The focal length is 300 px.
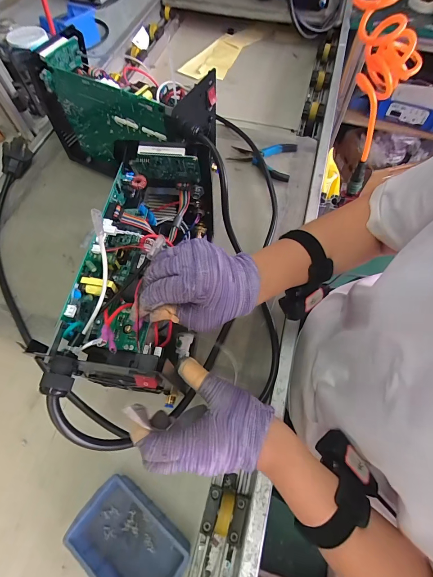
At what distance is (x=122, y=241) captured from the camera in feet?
1.16

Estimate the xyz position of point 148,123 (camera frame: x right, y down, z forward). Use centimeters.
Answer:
(-10.5, -25.5, 45.6)

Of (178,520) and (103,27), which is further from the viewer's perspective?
(103,27)

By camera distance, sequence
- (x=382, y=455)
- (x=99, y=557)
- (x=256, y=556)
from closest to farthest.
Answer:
(x=382, y=455) < (x=256, y=556) < (x=99, y=557)

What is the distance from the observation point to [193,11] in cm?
103.8

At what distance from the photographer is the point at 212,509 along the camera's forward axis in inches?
15.58

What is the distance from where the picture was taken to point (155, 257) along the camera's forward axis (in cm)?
28.7

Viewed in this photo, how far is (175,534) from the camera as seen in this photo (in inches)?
15.70

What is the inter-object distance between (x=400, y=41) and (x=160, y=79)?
0.80 metres

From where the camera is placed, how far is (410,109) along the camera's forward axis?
108.8 cm

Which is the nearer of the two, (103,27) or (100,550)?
(100,550)

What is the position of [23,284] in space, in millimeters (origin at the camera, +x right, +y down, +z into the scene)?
(-331, -7, 516)

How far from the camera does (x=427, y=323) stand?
0.23 m

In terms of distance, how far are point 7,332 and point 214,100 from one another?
0.49 metres

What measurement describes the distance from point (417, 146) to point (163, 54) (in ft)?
3.47

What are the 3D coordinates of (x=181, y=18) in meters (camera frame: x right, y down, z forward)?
(-0.129, -0.991, 1.071)

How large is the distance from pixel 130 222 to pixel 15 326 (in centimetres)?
29.3

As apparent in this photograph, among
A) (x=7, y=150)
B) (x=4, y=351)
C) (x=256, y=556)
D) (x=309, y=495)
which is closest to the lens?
(x=309, y=495)

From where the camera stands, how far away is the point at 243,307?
30.4cm

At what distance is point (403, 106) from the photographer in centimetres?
107.9

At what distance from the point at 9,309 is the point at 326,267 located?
19.52 inches

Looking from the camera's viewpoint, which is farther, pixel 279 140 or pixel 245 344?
pixel 279 140

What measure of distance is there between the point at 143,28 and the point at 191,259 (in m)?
1.10
